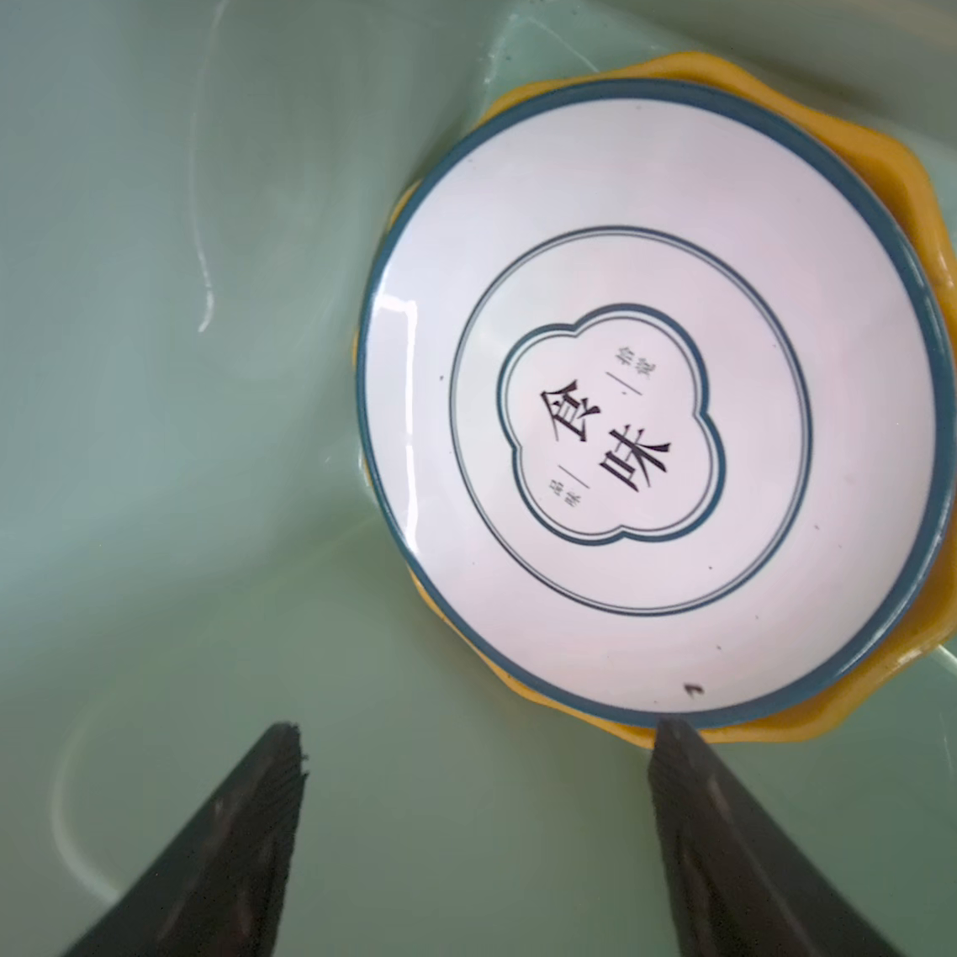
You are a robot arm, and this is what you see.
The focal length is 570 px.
- With a forward move of 0.19 m, do the fingertips end up short of where they'd be level with the white blue-rimmed plate at pixel <656, 413>? (yes/no)
- no
- In the camera image, which side of the hand is the white blue-rimmed plate at pixel <656, 413> on: right or left?
- right
